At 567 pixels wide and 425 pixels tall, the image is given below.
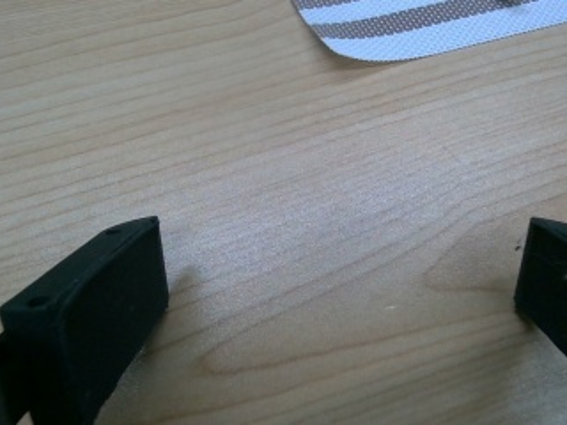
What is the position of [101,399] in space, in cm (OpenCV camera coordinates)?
(-3.1, 3.2, 6.7)

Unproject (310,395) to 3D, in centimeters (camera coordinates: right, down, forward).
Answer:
(0.7, 4.3, 8.9)

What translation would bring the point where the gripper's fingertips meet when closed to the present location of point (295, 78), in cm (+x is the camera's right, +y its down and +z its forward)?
(-1.1, -5.4, 2.1)

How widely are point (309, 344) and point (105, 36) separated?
0.13 meters

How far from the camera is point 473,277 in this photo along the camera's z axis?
99mm

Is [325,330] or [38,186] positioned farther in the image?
[38,186]

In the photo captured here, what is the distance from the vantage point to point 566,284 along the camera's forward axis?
71 millimetres

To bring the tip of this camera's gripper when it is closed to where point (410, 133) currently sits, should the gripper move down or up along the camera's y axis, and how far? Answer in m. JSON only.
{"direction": "up", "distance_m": 0.033}

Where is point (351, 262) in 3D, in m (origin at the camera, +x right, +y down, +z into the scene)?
(0.018, 0.014, 0.103)

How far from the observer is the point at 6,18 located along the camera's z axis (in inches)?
6.04

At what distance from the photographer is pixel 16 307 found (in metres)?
0.06

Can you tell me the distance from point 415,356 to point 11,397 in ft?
0.26

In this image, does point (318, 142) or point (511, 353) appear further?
point (318, 142)

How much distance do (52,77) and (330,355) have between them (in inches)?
5.18

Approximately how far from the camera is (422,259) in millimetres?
102

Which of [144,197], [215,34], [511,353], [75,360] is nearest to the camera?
[75,360]

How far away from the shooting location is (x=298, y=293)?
10.0cm

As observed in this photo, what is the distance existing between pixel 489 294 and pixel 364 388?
4.1 centimetres

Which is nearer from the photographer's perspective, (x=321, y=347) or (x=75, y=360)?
(x=75, y=360)

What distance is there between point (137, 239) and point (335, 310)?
0.165 ft

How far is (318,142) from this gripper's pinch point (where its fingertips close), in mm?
31

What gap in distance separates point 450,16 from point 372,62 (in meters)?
0.04

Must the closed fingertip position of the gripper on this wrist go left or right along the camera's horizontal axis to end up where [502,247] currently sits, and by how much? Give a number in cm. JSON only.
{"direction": "right", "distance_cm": 4.5}

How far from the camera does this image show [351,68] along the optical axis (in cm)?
13.5

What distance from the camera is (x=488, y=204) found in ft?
0.36

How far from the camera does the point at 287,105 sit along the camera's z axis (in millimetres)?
128

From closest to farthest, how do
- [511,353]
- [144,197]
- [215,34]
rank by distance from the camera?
[511,353], [144,197], [215,34]
